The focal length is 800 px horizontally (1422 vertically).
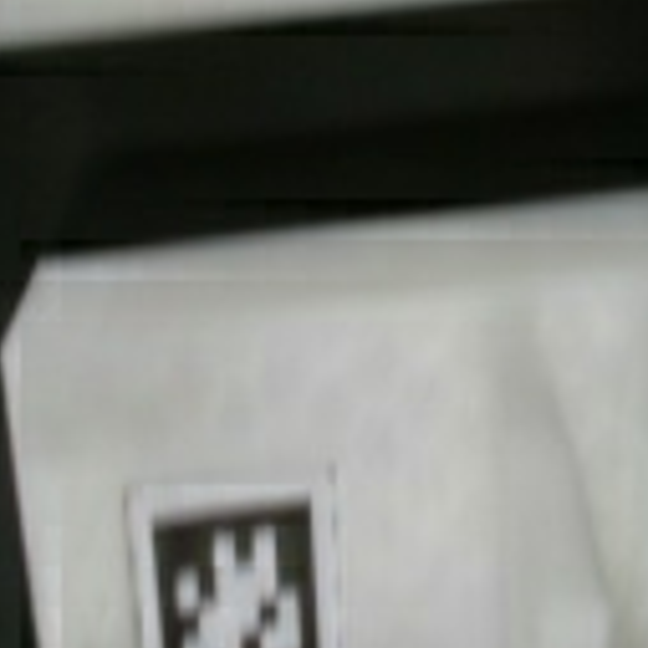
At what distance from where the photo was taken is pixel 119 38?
0.11 m

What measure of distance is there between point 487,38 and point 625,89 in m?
0.02

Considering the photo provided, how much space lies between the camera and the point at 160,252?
116 millimetres

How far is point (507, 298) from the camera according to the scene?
0.354 feet

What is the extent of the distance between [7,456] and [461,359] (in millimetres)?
70

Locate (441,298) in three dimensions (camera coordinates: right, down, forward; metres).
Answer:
(0.016, -0.002, 0.108)

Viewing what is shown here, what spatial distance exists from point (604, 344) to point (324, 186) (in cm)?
4.1

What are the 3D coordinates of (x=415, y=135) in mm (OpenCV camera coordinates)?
(13, -15, 112)

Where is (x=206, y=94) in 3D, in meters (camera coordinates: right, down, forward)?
(-0.016, -0.018, 0.111)

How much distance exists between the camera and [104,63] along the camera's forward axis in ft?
0.36

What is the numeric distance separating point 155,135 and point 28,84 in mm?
18

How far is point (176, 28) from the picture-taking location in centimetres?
10.9

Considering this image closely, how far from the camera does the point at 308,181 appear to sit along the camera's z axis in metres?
0.11

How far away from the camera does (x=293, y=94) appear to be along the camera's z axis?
11.1cm

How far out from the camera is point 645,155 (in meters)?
0.11

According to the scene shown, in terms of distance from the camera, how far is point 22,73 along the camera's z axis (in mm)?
111
